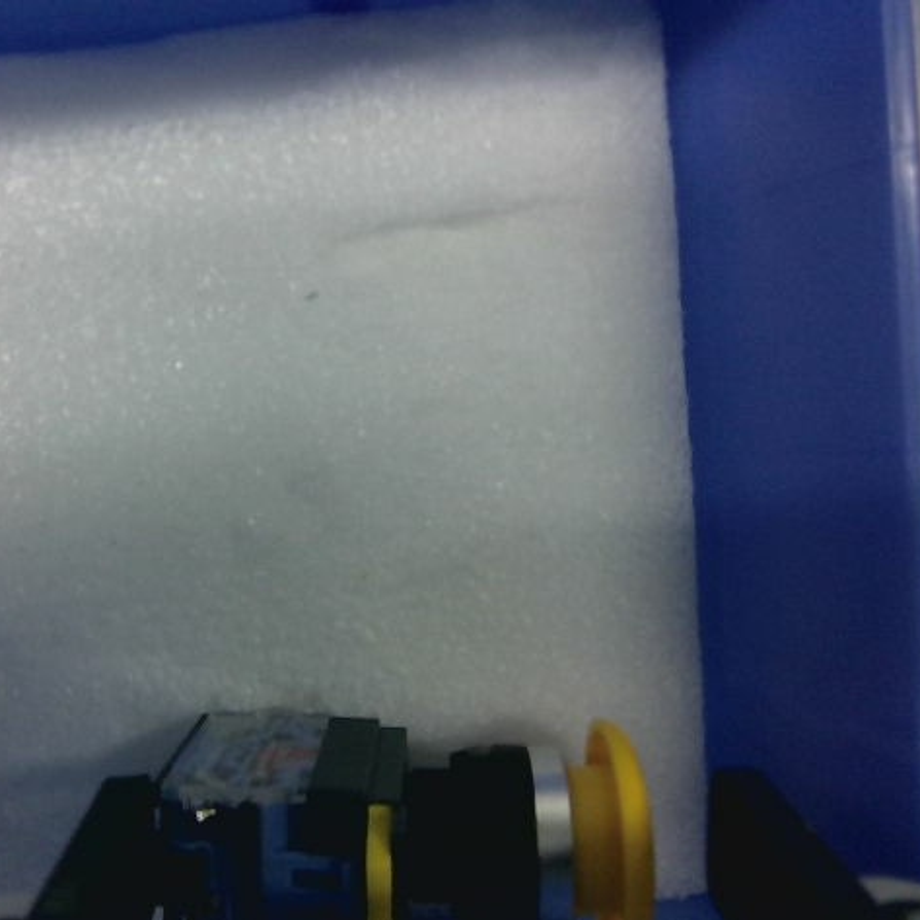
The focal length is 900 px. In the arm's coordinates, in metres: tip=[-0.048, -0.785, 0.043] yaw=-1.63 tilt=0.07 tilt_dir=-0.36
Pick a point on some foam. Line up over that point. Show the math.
Foam: at (179, 378)
Spot straight below the gripper: (425, 793)
Error right in the picture ≈ -0.043 m
Error up in the picture ≈ 0.075 m
Picture right, in the arm's axes = (cos(yaw), sin(yaw)) = (cos(-1.63), sin(-1.63)) = (-0.059, -0.998)
Picture up, in the arm's axes = (-sin(yaw), cos(yaw)) = (0.998, -0.059)
Move = error right * picture right + error up * picture up = -0.043 * (-0.059, -0.998) + 0.075 * (0.998, -0.059) = (0.077, 0.038) m
Target = tip + move = (-0.048, -0.785) + (0.077, 0.038) = (0.029, -0.747) m
Length of the move = sqrt(0.077^2 + 0.038^2) = 0.086 m
Lined up to begin with (within 0.02 m)? 0.086 >= 0.02, so no
